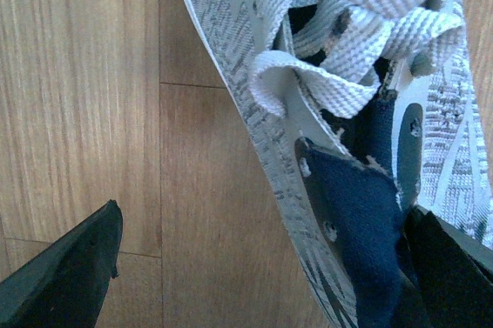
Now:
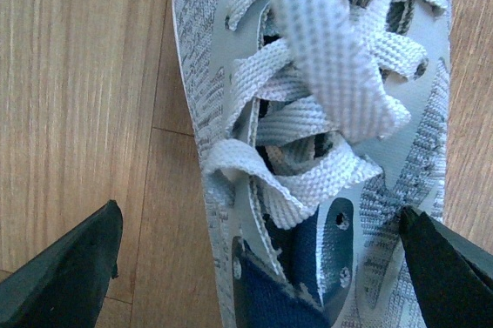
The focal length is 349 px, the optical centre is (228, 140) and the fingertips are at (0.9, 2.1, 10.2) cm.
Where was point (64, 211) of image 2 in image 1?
[86, 177]
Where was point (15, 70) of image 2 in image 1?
[21, 43]
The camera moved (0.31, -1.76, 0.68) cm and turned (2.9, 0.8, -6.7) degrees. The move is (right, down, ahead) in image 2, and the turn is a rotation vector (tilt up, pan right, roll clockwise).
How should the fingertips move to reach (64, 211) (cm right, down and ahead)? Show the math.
Same point in image 1: (86, 177)
Lens distortion: small
Corrected for the turn = (86, 177) rotated by (-2.9, -0.8, 6.7) degrees = (75, 178)
Parallax in y = 178 - 211 = -33 px
Pixels from centre = 178 - 140 = 38 px
Depth = (focal length * move down - pixels from centre * move ahead) / parallax = (349 * (-1.76) - 38 * 0.68) / (-33) = (-614.24 - 25.84) / (-33) = -640.08 / (-33) = 19.4 cm
Right of the camera = (x - centre x) * depth / focal length = (64 - 228) * 19.4 / 349 = -9.1 cm
Down from the camera = (y - centre y) * depth / focal length = (211 - 140) * 19.4 / 349 = 3.9 cm
Offset = (right, down, depth) - fingertips = (-9.1, 3.9, 19.4) - (0.9, 2.1, 10.2) = (-10.0, 1.8, 9.2) cm
Is that point where the fingertips would close? no
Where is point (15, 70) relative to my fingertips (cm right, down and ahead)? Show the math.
Same point in image 1: (21, 43)
Lens distortion: small
Corrected for the turn = (21, 43) rotated by (-2.9, -0.8, 6.7) degrees = (29, 38)
Parallax in y = 38 - 70 = -32 px
Pixels from centre = 38 - 140 = -102 px
Depth = (focal length * move down - pixels from centre * move ahead) / parallax = (349 * (-1.76) - (-102) * 0.68) / (-32) = (-614.24 - (-69.36)) / (-32) = -544.88 / (-32) = 17.0 cm
Right of the camera ~ -10.5 cm
Down from the camera ~ -3.5 cm
Offset = (right, down, depth) - fingertips = (-10.5, -3.5, 17.0) - (0.9, 2.1, 10.2) = (-11.4, -5.6, 6.8) cm
Is that point where the fingertips would close? no
